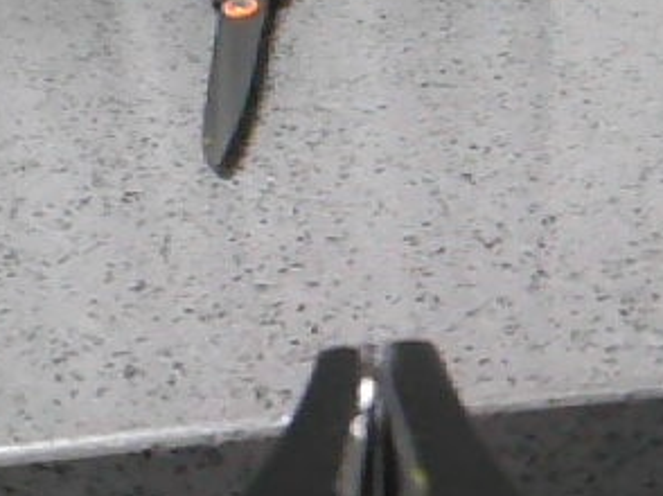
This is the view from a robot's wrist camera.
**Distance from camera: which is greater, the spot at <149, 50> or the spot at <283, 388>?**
The spot at <149, 50> is further.

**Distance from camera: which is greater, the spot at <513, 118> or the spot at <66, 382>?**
The spot at <513, 118> is further.

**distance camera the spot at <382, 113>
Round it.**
I'd say 12 inches.

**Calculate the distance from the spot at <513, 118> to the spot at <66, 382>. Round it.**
Just about 5 inches.

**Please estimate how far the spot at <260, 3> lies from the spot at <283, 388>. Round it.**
6 inches

